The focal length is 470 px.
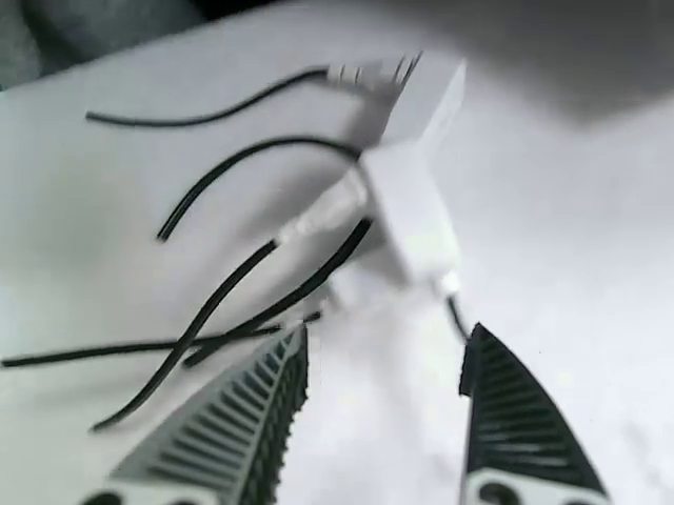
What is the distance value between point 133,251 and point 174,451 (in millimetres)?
164

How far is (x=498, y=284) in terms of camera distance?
0.20 m

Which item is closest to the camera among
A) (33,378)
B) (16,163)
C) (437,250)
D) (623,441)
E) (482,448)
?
(482,448)

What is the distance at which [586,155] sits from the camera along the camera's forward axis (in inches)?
8.19

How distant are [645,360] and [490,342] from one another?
0.11 meters

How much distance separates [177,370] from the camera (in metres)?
0.21

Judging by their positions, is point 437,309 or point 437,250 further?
point 437,309

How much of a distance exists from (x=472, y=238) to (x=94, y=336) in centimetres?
17.8

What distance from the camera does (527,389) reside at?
0.10m

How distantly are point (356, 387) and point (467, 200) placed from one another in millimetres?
95

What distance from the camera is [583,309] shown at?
0.19 meters

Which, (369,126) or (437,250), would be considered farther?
(369,126)

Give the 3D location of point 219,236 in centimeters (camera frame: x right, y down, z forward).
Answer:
(-5.6, -0.8, 22.4)

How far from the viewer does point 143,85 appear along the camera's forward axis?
251 mm

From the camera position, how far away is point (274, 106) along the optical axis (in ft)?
0.77

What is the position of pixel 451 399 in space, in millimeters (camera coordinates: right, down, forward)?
(46, 59, 192)

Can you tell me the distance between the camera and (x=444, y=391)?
7.61 inches

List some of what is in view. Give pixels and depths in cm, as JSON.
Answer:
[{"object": "white outlet block", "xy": [413, 200], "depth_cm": 15.3}]
